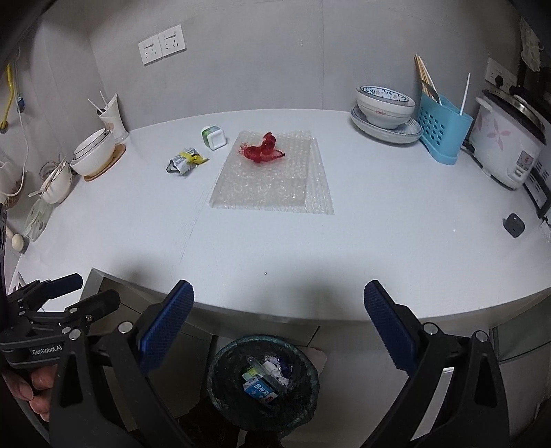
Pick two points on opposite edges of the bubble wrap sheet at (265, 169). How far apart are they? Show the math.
Real span ≈ 19.3 cm
Endpoints: (222, 167), (325, 173)
Apparent span = √((325 − 222)² + (173 − 167)²) = 103 px
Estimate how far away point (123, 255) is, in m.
0.28
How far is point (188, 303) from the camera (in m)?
0.10
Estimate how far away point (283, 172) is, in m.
0.37
